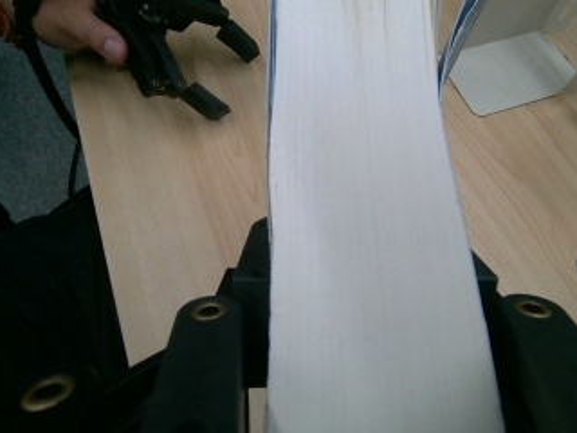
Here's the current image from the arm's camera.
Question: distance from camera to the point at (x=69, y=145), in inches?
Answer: It's 45.0 in away.

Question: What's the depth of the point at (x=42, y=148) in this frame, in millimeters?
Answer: It's about 1139 mm away.

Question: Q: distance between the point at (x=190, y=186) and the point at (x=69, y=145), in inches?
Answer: My estimate is 38.6 in.

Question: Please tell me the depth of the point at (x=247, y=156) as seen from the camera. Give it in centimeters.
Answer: I'd estimate 35.3 cm.

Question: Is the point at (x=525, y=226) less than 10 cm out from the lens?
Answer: No.

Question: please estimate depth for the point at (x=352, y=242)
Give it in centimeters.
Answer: Approximately 7.5 cm.

